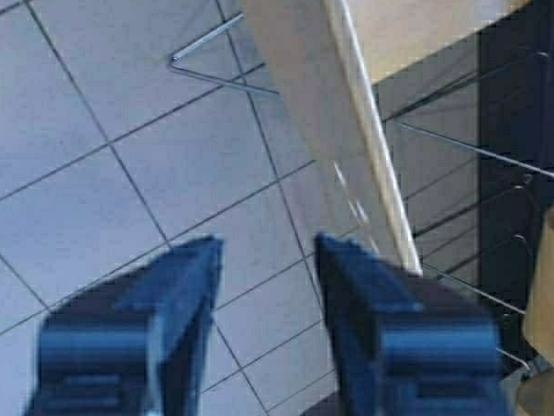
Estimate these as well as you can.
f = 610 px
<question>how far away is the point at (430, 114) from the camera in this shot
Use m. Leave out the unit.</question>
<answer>1.479</answer>
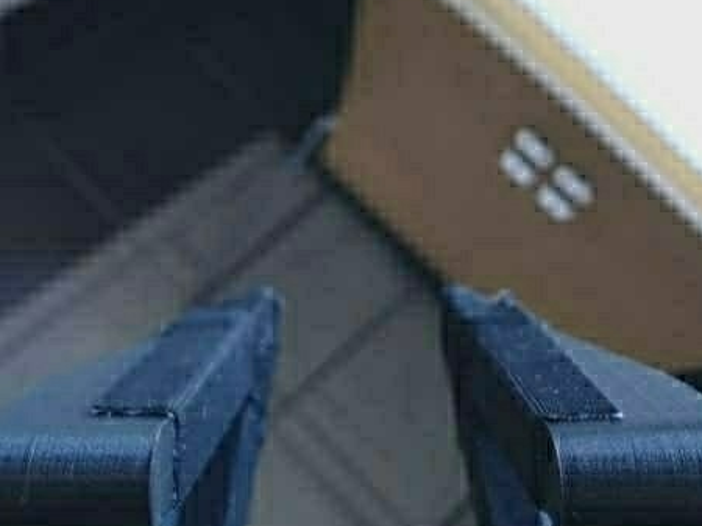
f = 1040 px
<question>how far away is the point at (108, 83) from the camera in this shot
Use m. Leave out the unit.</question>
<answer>1.448</answer>
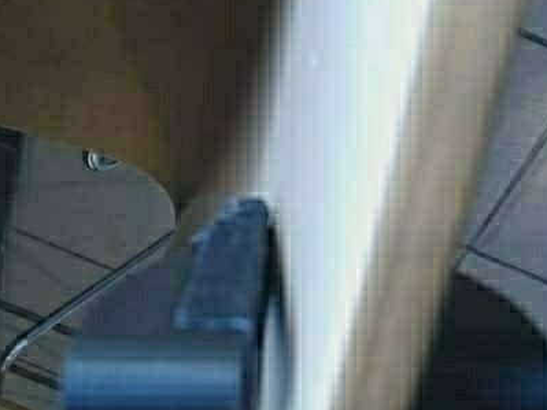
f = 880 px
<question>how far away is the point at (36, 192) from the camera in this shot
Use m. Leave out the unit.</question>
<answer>1.106</answer>
